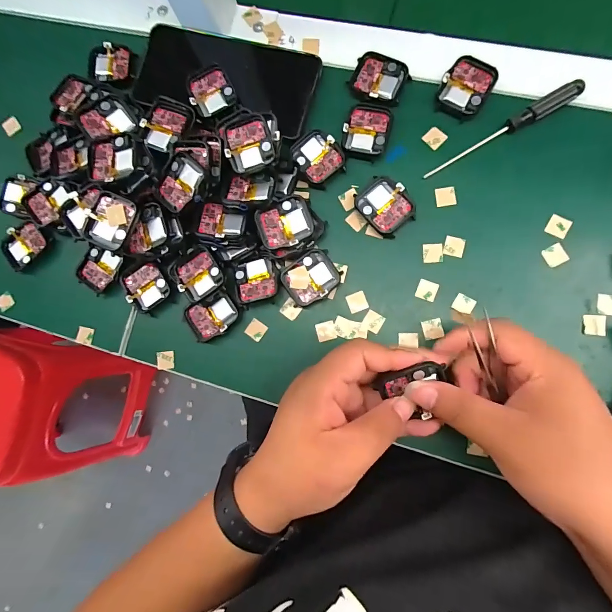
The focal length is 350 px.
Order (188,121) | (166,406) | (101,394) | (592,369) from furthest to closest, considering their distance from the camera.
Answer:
1. (101,394)
2. (166,406)
3. (188,121)
4. (592,369)

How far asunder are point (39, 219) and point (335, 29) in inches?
12.41

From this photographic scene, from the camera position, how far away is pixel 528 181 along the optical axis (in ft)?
0.933

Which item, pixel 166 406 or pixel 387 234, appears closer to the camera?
pixel 387 234

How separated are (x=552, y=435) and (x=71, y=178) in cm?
38.9

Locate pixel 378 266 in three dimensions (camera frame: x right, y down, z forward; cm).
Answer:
(6.1, -3.3, 29.4)

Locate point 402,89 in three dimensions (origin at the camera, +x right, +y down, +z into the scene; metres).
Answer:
(0.081, -0.182, 0.297)

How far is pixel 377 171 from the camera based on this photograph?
11.60 inches

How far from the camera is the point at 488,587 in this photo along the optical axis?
0.675ft

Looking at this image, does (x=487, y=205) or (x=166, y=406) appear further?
(x=166, y=406)

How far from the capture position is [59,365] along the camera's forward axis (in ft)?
2.338

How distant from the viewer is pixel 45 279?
13.89 inches

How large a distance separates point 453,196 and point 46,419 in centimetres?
82.3

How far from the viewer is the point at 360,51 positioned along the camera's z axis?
0.305 meters

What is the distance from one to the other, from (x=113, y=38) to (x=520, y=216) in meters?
0.401

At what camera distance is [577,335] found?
0.883ft

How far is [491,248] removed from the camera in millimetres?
281

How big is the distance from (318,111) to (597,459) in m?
0.307

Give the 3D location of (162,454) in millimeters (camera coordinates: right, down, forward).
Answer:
(-425, 442, 1047)

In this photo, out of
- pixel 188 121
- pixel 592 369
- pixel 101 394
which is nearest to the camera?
pixel 592 369

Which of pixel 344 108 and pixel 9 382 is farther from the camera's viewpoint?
pixel 9 382

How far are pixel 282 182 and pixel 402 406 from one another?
194 millimetres

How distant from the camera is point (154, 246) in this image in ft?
0.928
